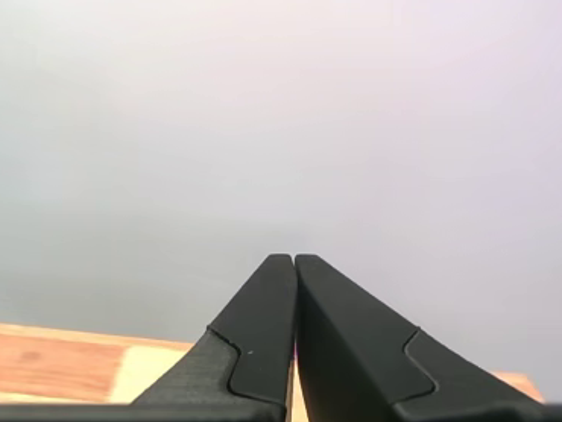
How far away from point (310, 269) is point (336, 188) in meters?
0.936

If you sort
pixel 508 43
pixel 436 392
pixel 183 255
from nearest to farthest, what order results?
pixel 436 392 → pixel 508 43 → pixel 183 255

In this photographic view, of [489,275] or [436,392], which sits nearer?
[436,392]

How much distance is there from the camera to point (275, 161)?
3.324 feet

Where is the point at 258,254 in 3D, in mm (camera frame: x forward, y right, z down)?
(1062, -40, 75)

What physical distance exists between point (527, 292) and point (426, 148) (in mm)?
326

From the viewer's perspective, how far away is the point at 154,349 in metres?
0.530

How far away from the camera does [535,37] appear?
963mm

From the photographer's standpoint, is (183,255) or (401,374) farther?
(183,255)

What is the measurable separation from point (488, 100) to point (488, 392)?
1001mm

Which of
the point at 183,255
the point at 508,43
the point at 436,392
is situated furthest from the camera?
the point at 183,255

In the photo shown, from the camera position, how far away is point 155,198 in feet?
3.371

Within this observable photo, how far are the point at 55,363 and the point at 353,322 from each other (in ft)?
1.548

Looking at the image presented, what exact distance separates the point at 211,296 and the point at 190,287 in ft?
0.136

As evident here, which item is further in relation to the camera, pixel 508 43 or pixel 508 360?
pixel 508 360

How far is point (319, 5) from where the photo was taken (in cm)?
93.8

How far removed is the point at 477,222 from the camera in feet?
3.454

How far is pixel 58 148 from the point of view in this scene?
0.997 meters

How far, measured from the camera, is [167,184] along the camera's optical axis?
3.350 feet

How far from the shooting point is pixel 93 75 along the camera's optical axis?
37.91 inches

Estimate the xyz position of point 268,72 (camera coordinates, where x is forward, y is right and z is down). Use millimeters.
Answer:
(968, -22, -227)

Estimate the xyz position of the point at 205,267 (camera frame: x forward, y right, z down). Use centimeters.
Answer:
(106.8, -13.5, 10.0)

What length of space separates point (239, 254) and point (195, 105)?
272 millimetres
